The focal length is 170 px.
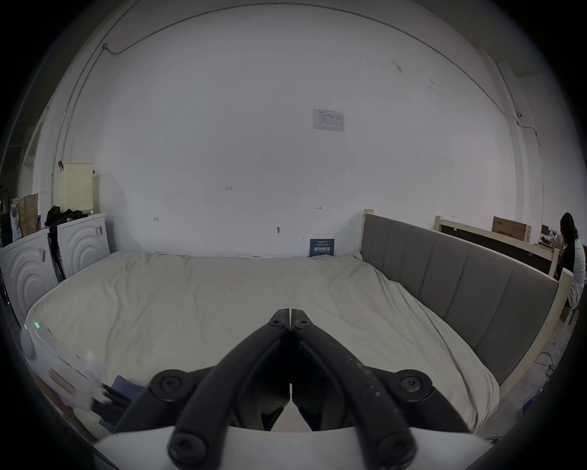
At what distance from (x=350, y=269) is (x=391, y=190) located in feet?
2.404

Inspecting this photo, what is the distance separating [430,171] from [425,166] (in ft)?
0.239

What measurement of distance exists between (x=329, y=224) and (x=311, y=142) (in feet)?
1.906

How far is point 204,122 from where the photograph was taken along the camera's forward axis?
3.181 feet

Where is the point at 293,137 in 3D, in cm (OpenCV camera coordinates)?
(0.2, -65.8, 105.4)

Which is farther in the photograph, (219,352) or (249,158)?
(249,158)

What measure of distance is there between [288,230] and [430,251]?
34.35 inches

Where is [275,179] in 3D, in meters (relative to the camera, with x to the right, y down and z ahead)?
(-0.122, -0.371, 1.109)

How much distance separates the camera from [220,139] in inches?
39.93

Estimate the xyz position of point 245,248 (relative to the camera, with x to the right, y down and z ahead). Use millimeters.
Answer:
(-336, 88, 1191)

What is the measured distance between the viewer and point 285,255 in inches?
48.16

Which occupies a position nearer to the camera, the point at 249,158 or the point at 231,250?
the point at 249,158

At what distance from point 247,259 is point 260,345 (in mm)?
1085

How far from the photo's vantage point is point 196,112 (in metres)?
0.940

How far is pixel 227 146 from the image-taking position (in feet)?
3.378

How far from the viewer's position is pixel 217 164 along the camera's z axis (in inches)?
41.45

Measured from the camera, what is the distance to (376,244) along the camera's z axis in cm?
93.5

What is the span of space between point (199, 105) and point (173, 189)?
26.34 inches

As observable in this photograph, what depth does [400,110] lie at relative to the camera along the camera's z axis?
1.030m

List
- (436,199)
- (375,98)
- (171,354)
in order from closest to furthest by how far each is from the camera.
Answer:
(171,354)
(375,98)
(436,199)

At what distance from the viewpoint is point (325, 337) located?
2.89 inches

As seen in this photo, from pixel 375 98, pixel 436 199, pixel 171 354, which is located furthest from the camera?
pixel 436 199

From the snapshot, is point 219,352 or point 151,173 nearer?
point 219,352
